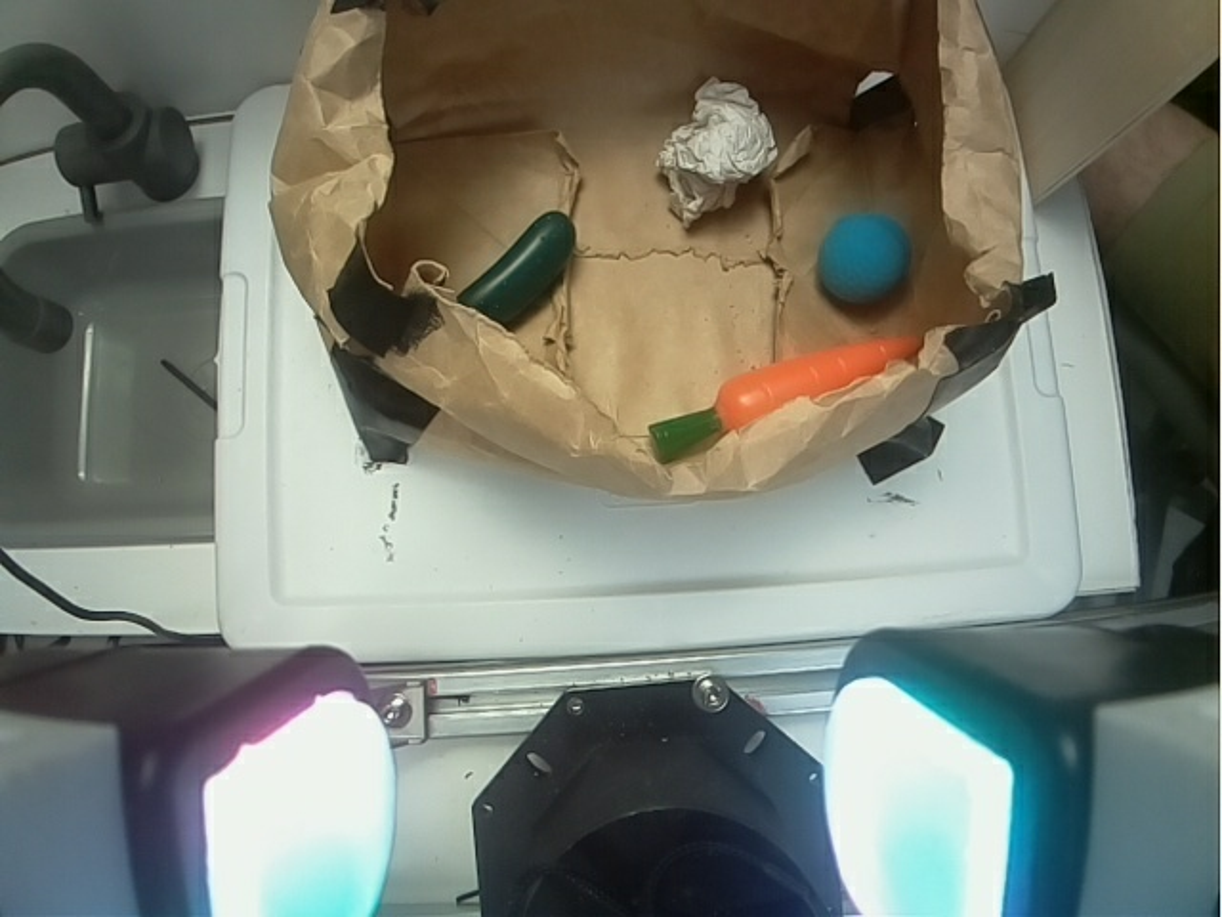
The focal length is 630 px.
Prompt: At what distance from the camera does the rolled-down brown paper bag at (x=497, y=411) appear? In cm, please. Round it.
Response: 18

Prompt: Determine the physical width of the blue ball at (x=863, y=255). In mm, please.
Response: 38

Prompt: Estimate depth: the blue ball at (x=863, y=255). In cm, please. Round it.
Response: 26

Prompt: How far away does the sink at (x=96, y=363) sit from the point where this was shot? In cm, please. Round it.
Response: 35

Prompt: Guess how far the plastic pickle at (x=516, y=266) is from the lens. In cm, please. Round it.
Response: 27

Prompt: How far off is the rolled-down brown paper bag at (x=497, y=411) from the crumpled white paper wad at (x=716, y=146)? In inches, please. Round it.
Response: 7

